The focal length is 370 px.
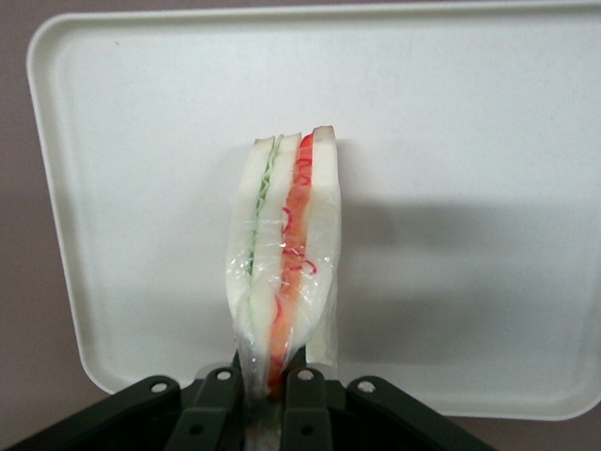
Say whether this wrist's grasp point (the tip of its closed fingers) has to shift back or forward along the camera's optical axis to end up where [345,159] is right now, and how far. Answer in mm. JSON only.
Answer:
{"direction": "forward", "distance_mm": 69}

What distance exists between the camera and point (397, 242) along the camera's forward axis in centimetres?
24.3

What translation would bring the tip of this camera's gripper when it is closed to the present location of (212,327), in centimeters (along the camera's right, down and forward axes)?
(-5.5, 2.0, 10.7)

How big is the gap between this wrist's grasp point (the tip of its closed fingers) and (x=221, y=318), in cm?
11.6

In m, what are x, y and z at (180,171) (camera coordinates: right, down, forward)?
(-0.081, -0.039, 0.242)

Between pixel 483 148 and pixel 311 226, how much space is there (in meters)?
0.139

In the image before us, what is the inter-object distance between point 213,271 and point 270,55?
0.147 m

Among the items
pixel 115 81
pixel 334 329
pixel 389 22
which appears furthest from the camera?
pixel 115 81

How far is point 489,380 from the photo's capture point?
26.4 cm

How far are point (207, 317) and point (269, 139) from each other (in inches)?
5.67

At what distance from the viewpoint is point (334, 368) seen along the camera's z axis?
155 mm

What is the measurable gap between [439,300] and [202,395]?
0.190 metres

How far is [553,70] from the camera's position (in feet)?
0.688

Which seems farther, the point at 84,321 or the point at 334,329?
the point at 84,321

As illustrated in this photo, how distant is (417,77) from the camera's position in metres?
0.217

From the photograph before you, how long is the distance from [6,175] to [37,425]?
21.4cm

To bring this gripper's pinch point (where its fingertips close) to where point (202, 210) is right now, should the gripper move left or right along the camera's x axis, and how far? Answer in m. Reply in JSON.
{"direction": "left", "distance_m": 0.056}

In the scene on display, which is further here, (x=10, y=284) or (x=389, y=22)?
(x=10, y=284)

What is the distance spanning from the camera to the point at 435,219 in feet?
0.779

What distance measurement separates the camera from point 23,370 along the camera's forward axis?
0.976ft

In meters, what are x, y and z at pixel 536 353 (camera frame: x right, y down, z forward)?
(0.165, 0.087, 0.256)

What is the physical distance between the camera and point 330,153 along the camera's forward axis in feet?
0.577

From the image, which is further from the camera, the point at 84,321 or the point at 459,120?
the point at 84,321

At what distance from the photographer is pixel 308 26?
214 millimetres

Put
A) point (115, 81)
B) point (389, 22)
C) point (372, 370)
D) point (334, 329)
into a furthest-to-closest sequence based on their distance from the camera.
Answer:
point (372, 370) → point (115, 81) → point (389, 22) → point (334, 329)

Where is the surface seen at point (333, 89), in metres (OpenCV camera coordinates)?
(0.019, -0.086, 0.222)

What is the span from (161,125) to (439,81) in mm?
175
